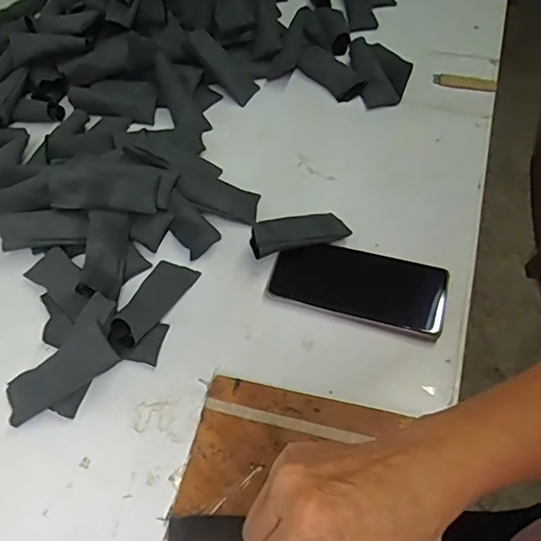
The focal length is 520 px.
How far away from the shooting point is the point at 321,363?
0.46 metres

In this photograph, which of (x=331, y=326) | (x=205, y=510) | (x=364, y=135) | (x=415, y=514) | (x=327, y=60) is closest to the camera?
(x=415, y=514)

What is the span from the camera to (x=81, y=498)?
40.2 cm

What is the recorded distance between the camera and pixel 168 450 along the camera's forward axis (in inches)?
16.58

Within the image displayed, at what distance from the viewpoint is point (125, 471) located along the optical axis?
0.41 m

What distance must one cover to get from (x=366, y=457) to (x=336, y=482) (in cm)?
2.6

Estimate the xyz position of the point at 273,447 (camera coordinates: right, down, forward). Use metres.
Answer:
(0.002, 0.140, 0.414)

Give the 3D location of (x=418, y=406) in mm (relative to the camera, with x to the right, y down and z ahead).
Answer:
(123, 113, 443)

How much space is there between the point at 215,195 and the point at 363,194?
0.527 feet

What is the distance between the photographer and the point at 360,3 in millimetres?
770

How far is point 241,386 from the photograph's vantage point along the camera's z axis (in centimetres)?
44.1

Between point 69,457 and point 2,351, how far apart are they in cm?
12.5

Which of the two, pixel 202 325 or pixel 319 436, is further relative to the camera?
pixel 202 325

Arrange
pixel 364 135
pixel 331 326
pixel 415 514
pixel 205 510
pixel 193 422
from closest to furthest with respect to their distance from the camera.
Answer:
pixel 415 514, pixel 205 510, pixel 193 422, pixel 331 326, pixel 364 135

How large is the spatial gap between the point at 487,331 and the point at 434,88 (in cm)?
79.9

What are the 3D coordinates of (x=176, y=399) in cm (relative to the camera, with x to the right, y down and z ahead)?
(-8.1, 11.0, 44.6)

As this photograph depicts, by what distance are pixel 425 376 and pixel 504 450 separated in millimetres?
195

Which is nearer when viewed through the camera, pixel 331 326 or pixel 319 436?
pixel 319 436

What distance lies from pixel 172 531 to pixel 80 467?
0.314ft

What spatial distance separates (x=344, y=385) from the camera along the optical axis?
453 millimetres

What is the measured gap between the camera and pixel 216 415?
426 mm

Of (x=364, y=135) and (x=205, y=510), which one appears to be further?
(x=364, y=135)

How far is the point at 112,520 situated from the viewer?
1.291 ft
